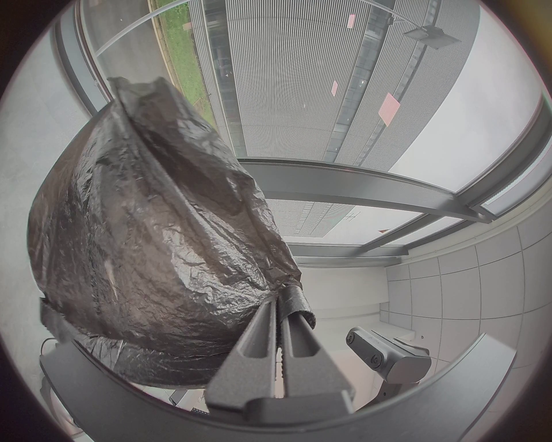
Guess how far the surface at [313, 117] is from the lens. 43.8 cm
So how far away from us is the surface at [320, 304] in this picture? 236.6 cm
depth check: the surface at [386, 297] vs the surface at [359, 121], which is farther the surface at [386, 297]
is the surface at [228, 112] behind the surface at [391, 212] depth-wise no
